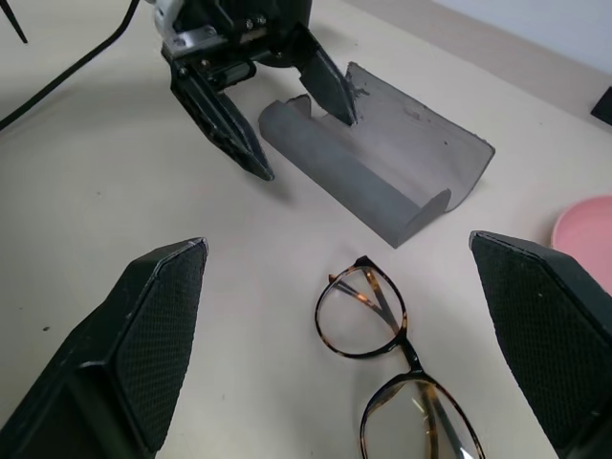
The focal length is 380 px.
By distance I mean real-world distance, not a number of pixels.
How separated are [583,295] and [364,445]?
0.135 metres

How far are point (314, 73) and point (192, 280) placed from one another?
0.758 feet

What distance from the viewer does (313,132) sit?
28.1cm

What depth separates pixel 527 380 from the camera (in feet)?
0.250

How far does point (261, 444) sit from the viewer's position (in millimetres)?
163

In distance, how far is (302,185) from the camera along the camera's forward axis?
0.287m

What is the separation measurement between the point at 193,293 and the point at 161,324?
21mm

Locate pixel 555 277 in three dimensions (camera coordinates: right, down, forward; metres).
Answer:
(0.047, 0.009, 0.069)

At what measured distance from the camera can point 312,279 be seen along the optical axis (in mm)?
228

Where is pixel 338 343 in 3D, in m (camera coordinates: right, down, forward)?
(0.020, 0.062, 0.201)

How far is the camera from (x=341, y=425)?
0.173 m

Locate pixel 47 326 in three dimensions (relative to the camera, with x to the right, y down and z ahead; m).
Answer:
(-0.128, 0.049, 0.187)

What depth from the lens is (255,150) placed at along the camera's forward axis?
21.8 cm

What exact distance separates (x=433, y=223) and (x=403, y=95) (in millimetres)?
104

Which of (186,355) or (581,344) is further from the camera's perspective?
(186,355)

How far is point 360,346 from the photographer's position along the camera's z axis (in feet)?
0.661

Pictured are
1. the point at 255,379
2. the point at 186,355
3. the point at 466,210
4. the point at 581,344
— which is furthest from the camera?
the point at 466,210

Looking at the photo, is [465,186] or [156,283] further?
[465,186]

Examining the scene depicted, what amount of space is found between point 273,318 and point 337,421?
60 millimetres

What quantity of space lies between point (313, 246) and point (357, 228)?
1.50 inches

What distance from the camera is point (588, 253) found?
0.267 metres

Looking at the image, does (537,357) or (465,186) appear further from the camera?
(465,186)

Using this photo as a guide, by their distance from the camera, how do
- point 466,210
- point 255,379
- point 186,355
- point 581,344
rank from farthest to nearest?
point 466,210
point 255,379
point 186,355
point 581,344
